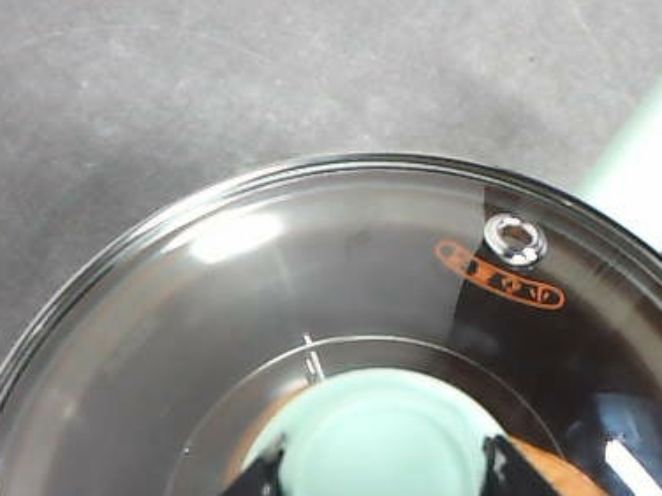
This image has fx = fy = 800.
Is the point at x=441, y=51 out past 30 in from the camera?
no
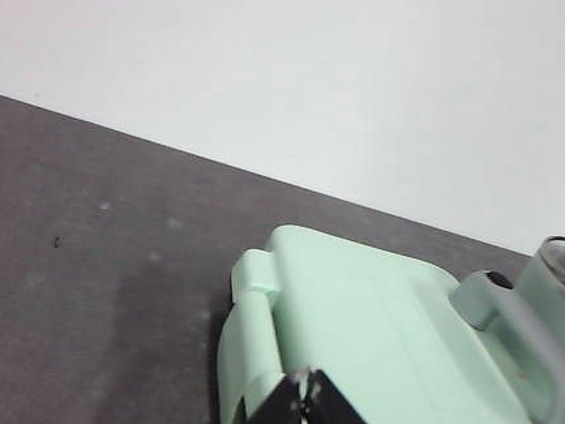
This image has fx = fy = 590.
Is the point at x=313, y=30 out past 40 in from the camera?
no
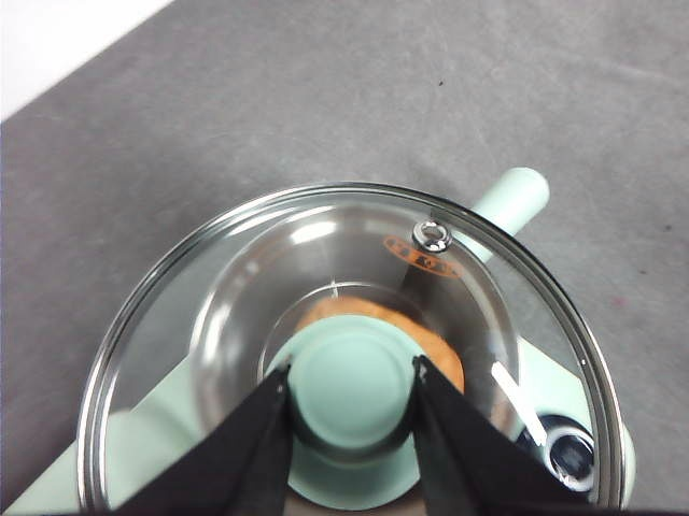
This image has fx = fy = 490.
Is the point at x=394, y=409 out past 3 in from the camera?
yes
